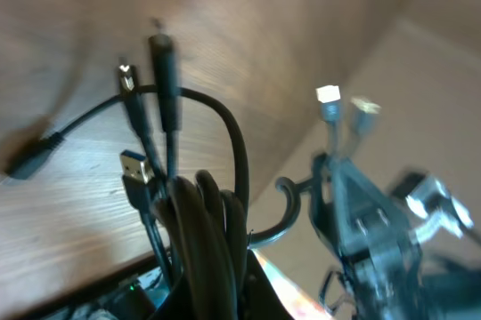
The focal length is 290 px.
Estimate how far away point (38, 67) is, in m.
0.176
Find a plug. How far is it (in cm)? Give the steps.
Position in the image: (28, 159)
Endpoints: (10, 177), (55, 132)
Span in pixels = sqrt((55 - 10)^2 + (177 - 132)^2) = 64 px
Physical span ≈ 4.6 cm
Distance from the camera = focal length * physical span / span in pixels = 290 * 4.6 / 64 = 20.8 cm
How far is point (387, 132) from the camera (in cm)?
77.9
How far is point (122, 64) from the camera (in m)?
0.220
